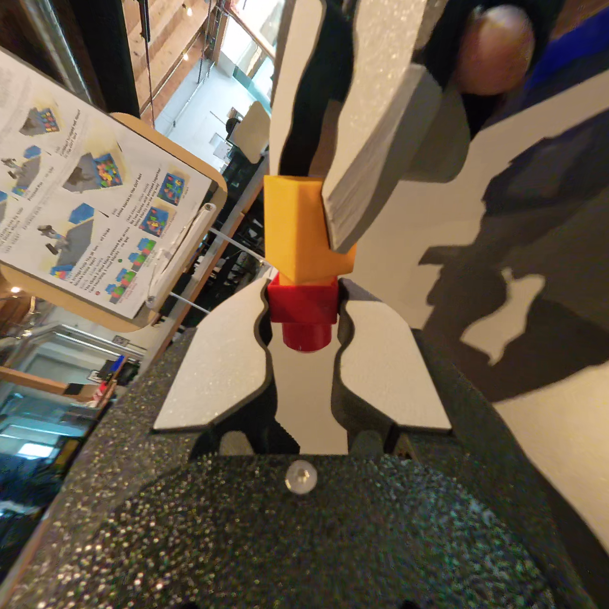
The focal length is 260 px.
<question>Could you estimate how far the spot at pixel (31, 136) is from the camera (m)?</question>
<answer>0.401 metres.</answer>
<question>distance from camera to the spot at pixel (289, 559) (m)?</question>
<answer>0.040 metres.</answer>
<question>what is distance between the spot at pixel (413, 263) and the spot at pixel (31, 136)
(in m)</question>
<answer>0.598 metres.</answer>
